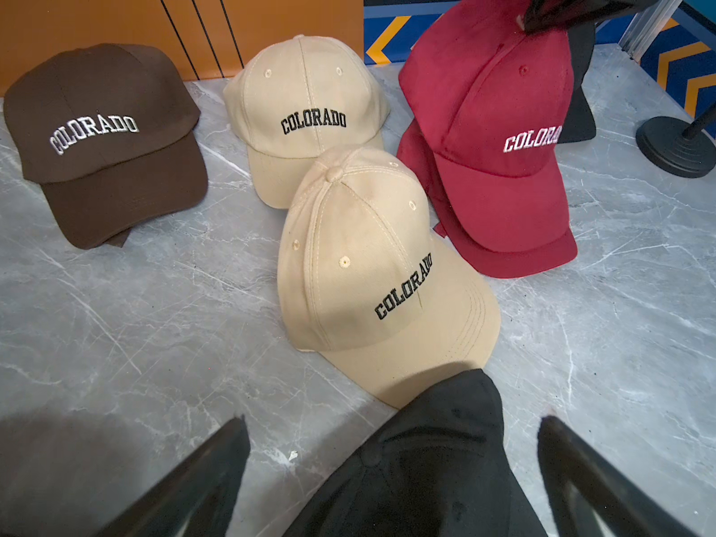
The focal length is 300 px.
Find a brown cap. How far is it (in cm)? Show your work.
Location: (101, 112)
Endpoints: (73, 50), (143, 220)
Apparent size = sqrt((143 - 73)^2 + (220 - 50)^2) = 184 px
Real size ≈ 18.4 cm
Distance = focal length * real size / apparent size = 300 * 18.4 / 184 = 30.0 cm
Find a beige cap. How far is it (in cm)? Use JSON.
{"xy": [304, 99], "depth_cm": 34.7}
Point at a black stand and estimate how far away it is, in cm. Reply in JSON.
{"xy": [674, 144], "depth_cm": 45.6}
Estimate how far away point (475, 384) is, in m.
0.254
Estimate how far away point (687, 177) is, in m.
0.453
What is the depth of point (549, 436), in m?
0.092
